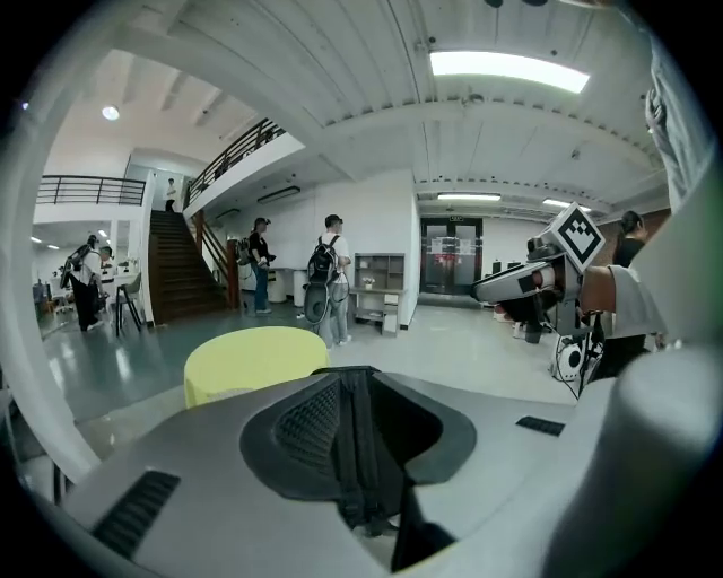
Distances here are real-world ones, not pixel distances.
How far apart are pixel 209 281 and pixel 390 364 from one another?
379.1cm

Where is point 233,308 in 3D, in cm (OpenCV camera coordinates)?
(-242.0, 37.7, 282.1)

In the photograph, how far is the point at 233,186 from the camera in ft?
8.375

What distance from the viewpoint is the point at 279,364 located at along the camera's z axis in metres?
0.592

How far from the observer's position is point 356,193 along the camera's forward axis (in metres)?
2.974

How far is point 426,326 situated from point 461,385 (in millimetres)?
1681

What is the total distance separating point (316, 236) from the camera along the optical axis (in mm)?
3420

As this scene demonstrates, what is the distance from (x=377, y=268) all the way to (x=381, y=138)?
79.25 inches

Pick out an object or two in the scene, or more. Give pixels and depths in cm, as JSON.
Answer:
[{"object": "bag", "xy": [323, 262], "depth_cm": 181.7}]

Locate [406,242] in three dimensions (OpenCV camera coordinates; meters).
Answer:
(0.778, -0.790, 2.742)

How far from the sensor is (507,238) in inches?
158.75

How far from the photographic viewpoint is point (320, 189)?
3277 mm

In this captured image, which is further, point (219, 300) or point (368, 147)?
point (219, 300)

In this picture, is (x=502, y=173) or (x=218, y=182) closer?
(x=502, y=173)

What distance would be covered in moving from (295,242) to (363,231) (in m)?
1.659

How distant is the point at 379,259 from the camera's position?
9.463 ft

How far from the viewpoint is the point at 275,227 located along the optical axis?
152.35 inches

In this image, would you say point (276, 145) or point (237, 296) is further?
point (237, 296)
